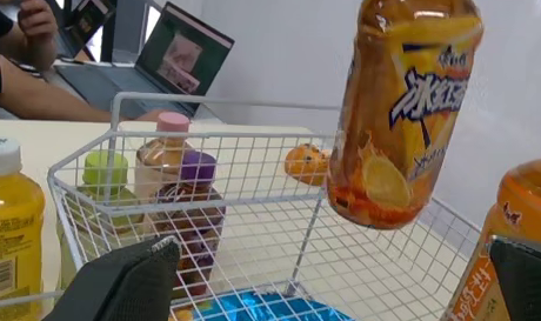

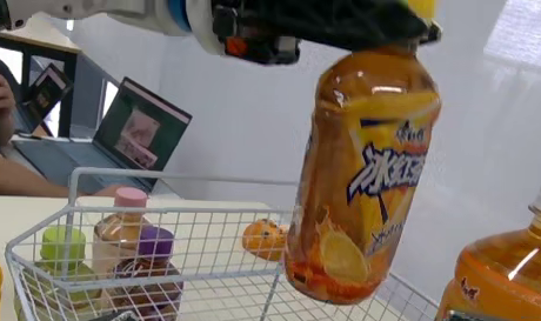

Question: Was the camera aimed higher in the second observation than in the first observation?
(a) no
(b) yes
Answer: b

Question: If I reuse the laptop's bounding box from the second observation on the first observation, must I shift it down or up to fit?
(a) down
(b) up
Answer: b

